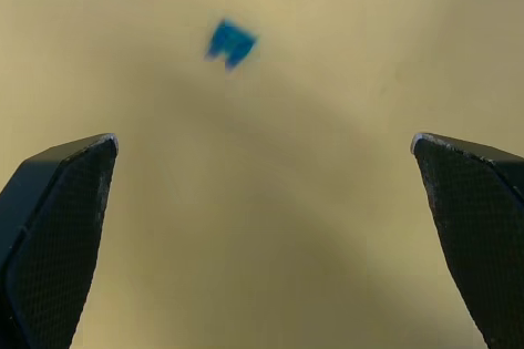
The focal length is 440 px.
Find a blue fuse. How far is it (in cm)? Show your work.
Pixel: (230, 40)
Edges: (212, 35), (247, 55)
Apparent size = sqrt((247 - 212)^2 + (55 - 35)^2) = 40 px
Physical size ≈ 1.8 cm
Depth = focal length * physical size / apparent size = 440 * 1.8 / 40 = 19.8 cm
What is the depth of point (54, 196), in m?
0.069
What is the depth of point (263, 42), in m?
0.201
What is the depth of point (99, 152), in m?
0.089
